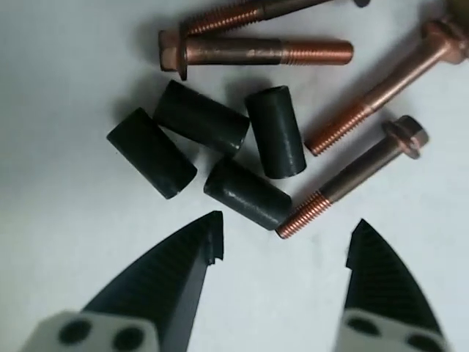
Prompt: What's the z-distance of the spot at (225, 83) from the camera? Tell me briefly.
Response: 0.136 meters, roughly.

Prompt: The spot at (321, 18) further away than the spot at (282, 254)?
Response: no

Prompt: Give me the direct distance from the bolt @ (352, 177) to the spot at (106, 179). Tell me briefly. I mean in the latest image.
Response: Roughly 0.106 meters.

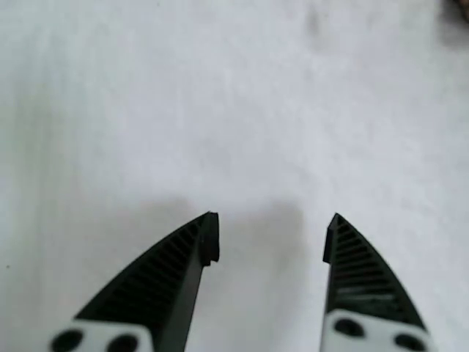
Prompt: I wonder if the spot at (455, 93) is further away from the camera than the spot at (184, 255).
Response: yes

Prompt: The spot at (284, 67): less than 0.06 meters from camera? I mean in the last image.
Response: no

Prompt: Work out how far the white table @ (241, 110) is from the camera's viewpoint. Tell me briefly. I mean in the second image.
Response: 0.146 meters, roughly.

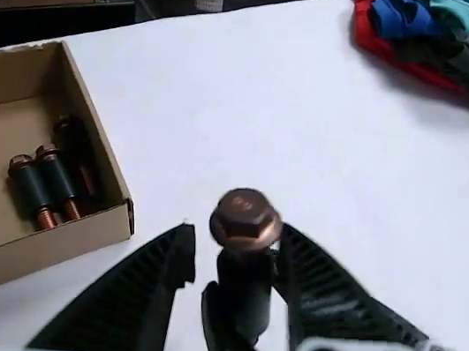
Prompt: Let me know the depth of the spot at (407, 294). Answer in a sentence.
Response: I'd say 0.296 meters.

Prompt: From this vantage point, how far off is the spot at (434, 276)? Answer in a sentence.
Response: That's 0.308 meters.

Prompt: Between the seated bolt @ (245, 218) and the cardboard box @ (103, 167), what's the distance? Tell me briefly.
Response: Around 0.185 meters, point to point.

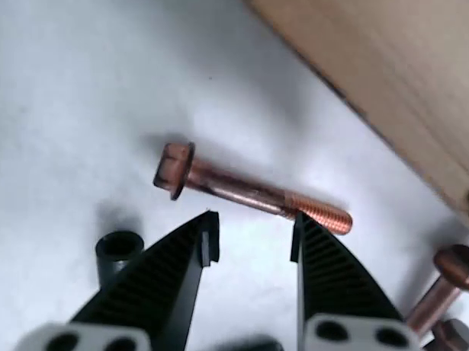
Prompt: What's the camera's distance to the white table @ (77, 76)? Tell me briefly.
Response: 0.114 meters.

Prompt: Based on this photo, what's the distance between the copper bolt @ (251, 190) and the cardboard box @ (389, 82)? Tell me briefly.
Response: 0.058 meters or so.

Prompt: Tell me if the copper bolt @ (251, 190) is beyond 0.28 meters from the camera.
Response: no

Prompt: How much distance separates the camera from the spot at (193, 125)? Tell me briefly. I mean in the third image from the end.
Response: Approximately 0.148 meters.

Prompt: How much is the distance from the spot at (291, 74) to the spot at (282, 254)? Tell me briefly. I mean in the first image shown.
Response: About 0.084 meters, straight-line.

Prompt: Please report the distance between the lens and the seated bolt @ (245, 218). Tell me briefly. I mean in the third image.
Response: 0.113 meters.

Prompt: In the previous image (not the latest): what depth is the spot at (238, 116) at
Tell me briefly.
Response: Estimated at 0.364 meters.

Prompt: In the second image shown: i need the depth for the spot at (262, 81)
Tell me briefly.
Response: Looks like 0.147 meters.

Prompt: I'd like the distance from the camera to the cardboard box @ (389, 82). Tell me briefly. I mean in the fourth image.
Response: 0.109 meters, roughly.

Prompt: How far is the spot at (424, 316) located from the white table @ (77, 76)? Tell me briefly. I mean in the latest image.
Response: About 0.165 meters.

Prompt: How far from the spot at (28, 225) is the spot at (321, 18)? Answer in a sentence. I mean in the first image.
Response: My estimate is 0.151 meters.

